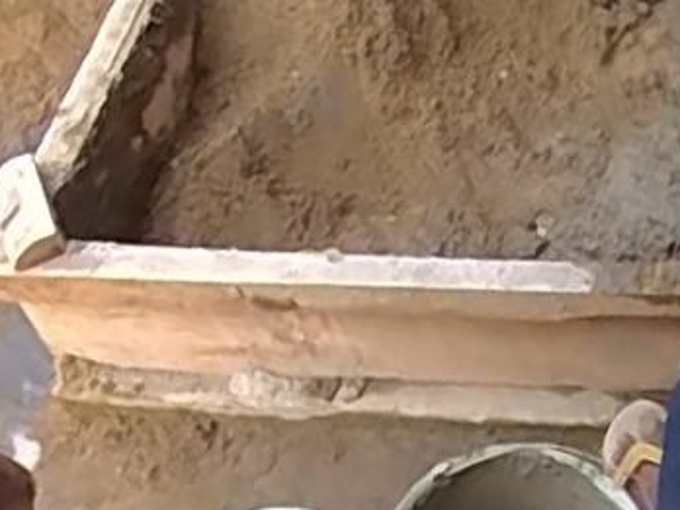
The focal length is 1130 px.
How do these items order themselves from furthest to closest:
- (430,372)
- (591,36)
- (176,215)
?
(591,36), (176,215), (430,372)

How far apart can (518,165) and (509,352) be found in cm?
40.0

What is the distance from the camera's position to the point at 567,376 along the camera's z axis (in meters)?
1.323

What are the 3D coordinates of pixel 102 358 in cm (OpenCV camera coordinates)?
(-27.8, 12.1, 143.4)

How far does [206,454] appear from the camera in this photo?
4.666 feet

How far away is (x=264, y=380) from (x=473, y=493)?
32.2 cm

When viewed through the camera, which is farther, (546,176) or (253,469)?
(546,176)

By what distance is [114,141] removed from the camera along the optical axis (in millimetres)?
1449

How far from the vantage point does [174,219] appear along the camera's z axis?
5.037 feet

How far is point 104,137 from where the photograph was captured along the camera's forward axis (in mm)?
1435

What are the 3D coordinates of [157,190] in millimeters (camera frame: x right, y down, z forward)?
(-240, -88, 1576)

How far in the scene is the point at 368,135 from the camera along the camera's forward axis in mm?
1627

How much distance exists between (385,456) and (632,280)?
1.404ft

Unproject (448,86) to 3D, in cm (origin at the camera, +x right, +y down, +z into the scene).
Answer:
(15.8, -24.7, 165.5)

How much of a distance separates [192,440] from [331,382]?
0.187 metres

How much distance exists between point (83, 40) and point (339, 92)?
478 mm

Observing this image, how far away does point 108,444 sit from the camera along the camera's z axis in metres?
1.465

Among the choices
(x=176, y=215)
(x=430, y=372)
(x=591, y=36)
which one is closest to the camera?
(x=430, y=372)

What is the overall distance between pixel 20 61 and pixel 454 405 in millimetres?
970

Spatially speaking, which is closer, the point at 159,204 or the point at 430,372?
the point at 430,372

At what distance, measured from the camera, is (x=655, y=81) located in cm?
169.6

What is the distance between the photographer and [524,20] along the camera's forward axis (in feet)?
5.600
